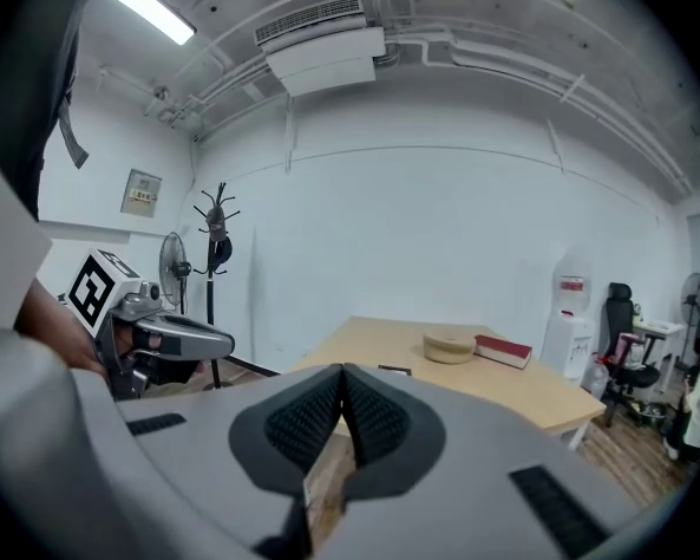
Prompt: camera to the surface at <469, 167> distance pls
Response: The camera is 1.11 m from the surface at <469, 167>.

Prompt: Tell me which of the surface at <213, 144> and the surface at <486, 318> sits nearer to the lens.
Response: That would be the surface at <486, 318>.

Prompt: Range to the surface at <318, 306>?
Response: The camera is 1.44 m from the surface at <318, 306>.

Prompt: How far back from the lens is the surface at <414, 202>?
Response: About 1.24 m from the camera.

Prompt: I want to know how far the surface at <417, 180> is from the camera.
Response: Roughly 1.22 m.

